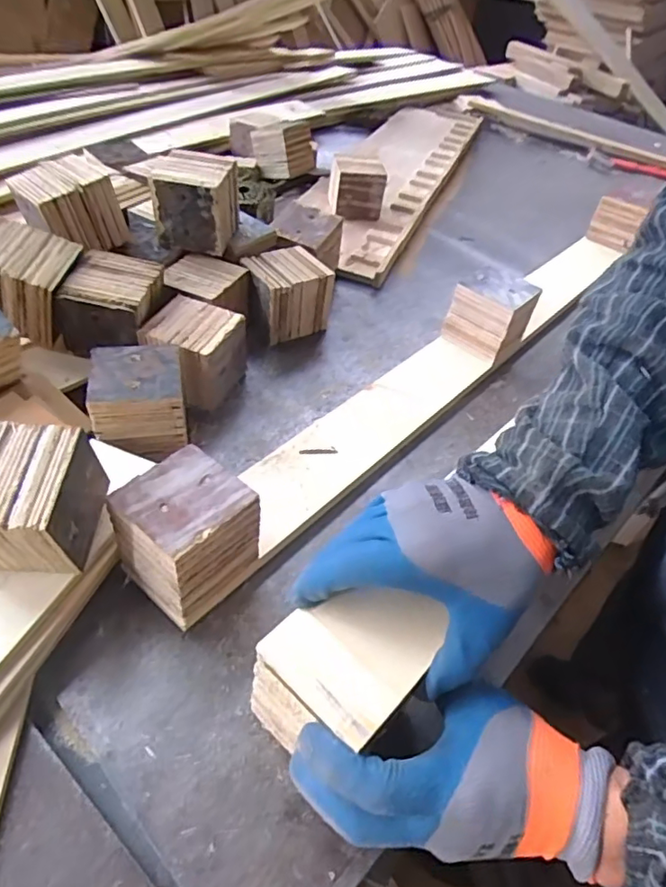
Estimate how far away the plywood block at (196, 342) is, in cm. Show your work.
Edges: (165, 306), (237, 383)
Actual size ≈ 11.7 cm
Size in pixels = √((237 - 165)² + (383 - 306)²) = 105 px
Focal length ≈ 560 px
Distance = focal length × actual size / size in pixels = 560 × 11.7 / 105 = 62.4 cm
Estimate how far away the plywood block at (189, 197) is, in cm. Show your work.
Edges: (127, 168), (236, 168)
Actual size ≈ 13.0 cm
Size in pixels = 236 - 127 = 109 px
Distance = focal length × actual size / size in pixels = 560 × 13.0 / 109 = 66.8 cm
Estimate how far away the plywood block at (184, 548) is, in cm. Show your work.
Edges: (136, 476), (235, 589)
Actual size ≈ 11.8 cm
Size in pixels = √((235 - 136)² + (589 - 476)²) = 150 px
Distance = focal length × actual size / size in pixels = 560 × 11.8 / 150 = 44.1 cm
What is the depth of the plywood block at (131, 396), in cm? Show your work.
Edges: (150, 345), (151, 459)
Actual size ≈ 11.1 cm
Size in pixels = √((151 - 150)² + (459 - 345)²) = 114 px
Distance = focal length × actual size / size in pixels = 560 × 11.1 / 114 = 54.5 cm
